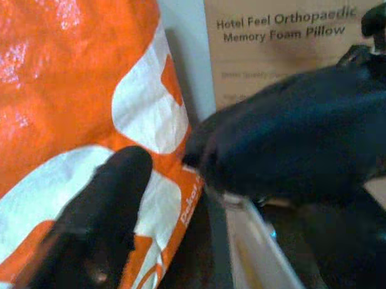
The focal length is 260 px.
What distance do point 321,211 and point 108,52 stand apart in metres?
0.20

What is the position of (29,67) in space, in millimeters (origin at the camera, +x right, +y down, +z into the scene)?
(-111, -52, 173)

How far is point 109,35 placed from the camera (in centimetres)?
21.5

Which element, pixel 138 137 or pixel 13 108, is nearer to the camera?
pixel 13 108

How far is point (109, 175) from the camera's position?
0.257ft

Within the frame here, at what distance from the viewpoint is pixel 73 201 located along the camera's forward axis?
6.9 cm

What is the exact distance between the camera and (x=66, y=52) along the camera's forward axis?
0.624ft

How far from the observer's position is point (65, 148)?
0.20 meters

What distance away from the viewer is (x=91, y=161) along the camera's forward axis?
220mm

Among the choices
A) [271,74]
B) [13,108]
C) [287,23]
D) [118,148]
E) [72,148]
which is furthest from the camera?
[271,74]

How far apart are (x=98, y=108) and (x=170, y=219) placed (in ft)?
0.58

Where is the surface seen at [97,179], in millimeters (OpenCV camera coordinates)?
(-29, 11, 78)

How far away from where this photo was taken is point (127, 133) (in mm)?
248

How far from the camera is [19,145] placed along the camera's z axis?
0.18 m

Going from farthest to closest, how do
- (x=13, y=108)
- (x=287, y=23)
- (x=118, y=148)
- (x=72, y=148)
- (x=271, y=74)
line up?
1. (x=271, y=74)
2. (x=287, y=23)
3. (x=118, y=148)
4. (x=72, y=148)
5. (x=13, y=108)

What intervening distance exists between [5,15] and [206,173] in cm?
17.9

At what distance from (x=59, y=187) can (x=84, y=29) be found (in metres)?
0.13

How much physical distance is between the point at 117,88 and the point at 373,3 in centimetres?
25.4

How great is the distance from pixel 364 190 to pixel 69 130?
19.5 centimetres

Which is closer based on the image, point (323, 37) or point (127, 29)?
point (127, 29)

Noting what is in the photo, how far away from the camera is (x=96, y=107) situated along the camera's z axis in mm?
215

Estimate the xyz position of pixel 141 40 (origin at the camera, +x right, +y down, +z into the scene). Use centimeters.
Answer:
(-4.9, -10.1, 24.6)

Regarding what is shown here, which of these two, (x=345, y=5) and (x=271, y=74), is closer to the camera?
(x=345, y=5)
